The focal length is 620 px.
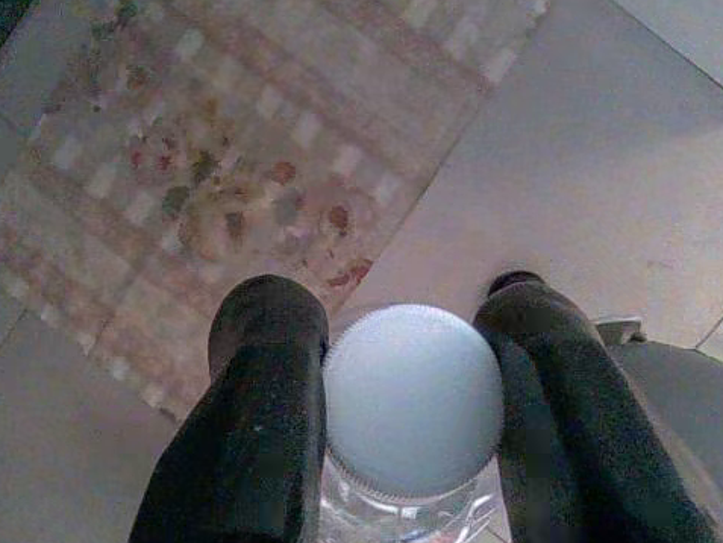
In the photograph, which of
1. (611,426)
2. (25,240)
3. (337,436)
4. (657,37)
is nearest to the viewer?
(611,426)

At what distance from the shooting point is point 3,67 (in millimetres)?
714

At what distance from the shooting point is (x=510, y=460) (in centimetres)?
8.4

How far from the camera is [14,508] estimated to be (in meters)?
0.762

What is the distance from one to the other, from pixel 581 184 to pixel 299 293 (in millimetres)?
587

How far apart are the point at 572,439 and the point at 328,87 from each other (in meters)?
0.635

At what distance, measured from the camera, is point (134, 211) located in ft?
2.306

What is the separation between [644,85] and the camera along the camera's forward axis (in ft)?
2.023

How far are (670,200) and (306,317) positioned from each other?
0.621 meters

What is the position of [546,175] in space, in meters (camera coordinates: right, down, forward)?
(0.190, -0.099, 0.636)

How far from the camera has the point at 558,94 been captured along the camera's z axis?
0.629 metres

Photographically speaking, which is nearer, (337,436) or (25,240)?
(337,436)

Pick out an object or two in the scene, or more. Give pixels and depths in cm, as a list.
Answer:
- bottle (413,413): 8.5 cm
- patterned mat (252,132): 67.7 cm

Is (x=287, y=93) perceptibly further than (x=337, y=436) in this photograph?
Yes

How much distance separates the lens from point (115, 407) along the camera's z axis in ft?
2.382

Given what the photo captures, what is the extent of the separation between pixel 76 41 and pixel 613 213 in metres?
0.617

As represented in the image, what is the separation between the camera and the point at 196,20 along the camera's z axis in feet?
2.219

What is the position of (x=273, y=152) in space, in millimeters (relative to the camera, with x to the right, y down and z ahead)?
(-96, -129, 675)
